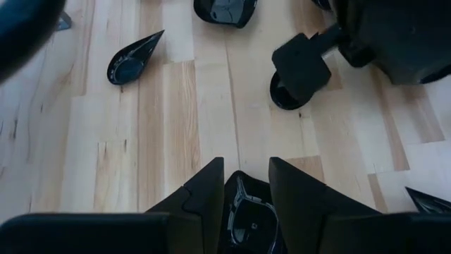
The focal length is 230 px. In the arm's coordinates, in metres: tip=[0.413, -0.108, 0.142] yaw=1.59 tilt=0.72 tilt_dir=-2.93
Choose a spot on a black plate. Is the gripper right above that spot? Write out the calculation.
Black plate: pixel (246, 211)
Spot straight below the gripper: (259, 192)
Gap right in the image: about -0.014 m
Gap up in the image: about -0.018 m
Image right, in the arm's axes = (cos(yaw), sin(yaw)) = (cos(1.59), sin(1.59)) = (-0.019, 1.000)
Image up, in the arm's axes = (-sin(yaw), cos(yaw)) = (-1.000, -0.019)
Move = gap right * image right + gap up * image up = -0.014 * (-0.019, 1.000) + (-0.018) * (-1.000, -0.019) = (0.018, -0.014) m
Target = tip + move = (0.413, -0.108) + (0.018, -0.014) = (0.431, -0.122) m
Length of the move = sqrt(0.018^2 + (-0.014)^2) = 0.023 m
Lined up (within 0.02 m)? 0.023 >= 0.02, so no
